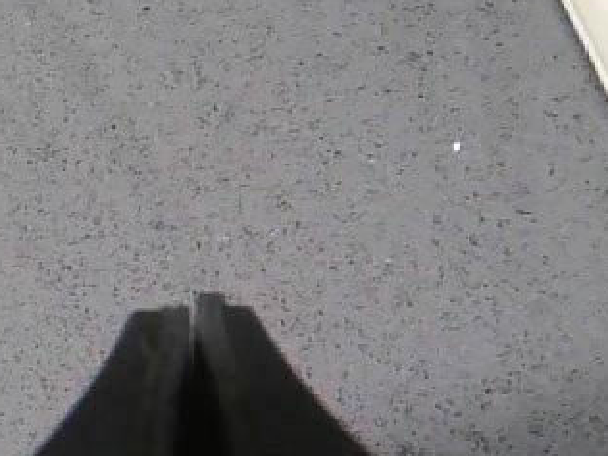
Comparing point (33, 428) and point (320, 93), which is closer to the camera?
point (33, 428)

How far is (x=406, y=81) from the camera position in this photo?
457 millimetres

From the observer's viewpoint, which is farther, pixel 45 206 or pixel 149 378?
pixel 45 206

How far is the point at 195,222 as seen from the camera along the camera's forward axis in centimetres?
44.9

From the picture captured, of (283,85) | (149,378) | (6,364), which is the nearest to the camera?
(149,378)

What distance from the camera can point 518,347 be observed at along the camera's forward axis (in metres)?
0.389

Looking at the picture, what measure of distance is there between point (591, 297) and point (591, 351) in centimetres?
2.2

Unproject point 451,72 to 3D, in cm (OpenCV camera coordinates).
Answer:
(6.9, -7.4, 45.3)

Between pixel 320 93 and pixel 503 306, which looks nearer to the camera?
pixel 503 306

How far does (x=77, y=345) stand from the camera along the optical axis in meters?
0.435

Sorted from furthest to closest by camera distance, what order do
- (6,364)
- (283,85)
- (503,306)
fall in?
1. (283,85)
2. (6,364)
3. (503,306)

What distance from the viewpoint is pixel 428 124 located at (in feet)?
1.456

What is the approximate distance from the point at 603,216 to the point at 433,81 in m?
0.100

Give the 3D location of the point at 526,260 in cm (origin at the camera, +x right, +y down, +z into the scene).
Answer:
(9.0, 1.3, 40.4)

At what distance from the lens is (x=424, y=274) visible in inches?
16.19

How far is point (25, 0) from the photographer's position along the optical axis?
1.790 feet

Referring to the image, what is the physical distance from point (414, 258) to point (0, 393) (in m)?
0.199

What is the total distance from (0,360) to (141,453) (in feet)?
1.257

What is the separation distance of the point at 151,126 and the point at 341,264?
0.131 m

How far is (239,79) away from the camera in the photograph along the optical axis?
1.579ft

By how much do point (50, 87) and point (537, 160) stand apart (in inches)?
10.25

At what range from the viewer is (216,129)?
47.0 centimetres

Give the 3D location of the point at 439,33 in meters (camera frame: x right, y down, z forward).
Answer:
(0.066, -0.095, 0.464)
